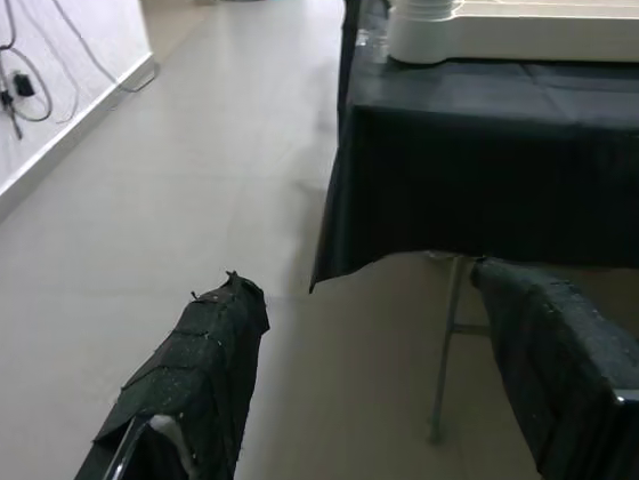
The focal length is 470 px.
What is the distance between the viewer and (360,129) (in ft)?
0.890

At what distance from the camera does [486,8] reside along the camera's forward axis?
35.7cm

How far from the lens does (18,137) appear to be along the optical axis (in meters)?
1.374

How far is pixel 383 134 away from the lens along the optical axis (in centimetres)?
27.1

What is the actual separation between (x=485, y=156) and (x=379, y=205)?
6.9 cm

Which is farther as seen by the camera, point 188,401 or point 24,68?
point 24,68

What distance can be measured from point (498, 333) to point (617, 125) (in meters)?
0.234

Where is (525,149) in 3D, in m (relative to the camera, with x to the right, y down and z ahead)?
(0.120, -0.053, 0.263)

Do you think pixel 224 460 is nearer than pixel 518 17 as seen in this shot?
Yes

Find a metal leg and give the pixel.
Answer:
[444, 352]

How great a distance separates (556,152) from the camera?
0.858 ft

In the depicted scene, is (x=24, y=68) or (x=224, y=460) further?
(x=24, y=68)

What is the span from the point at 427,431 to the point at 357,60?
69.8cm

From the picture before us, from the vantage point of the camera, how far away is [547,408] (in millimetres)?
69

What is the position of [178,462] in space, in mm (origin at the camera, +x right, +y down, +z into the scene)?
(-19, 29, 62)

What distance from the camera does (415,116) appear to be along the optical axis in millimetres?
271

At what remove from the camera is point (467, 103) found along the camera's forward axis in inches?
11.19

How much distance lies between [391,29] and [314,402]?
2.348 feet
